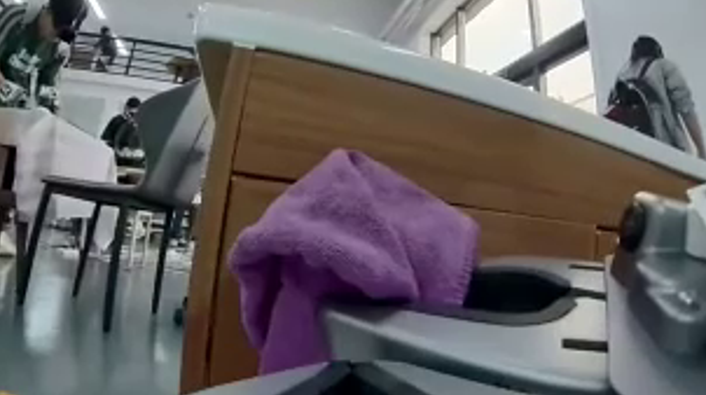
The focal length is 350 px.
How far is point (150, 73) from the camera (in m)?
5.603
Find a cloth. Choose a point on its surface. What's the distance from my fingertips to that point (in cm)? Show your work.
Where the fingertips would meet: pixel (374, 353), depth ≈ 11.0 cm
Cloth: pixel (340, 244), depth ≈ 11.9 cm
Forward = object depth - fingertip depth = 11.9 - 11.0 = 0.9 cm
Right of the fingertips ≈ -1.1 cm
Down from the fingertips ≈ -3.5 cm
Distance = √(forward² + right² + down²) = √(0.9² + (-1.1)² + (-3.5)²) = 3.8 cm
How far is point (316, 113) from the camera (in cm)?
19.4
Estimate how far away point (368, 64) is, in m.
0.207
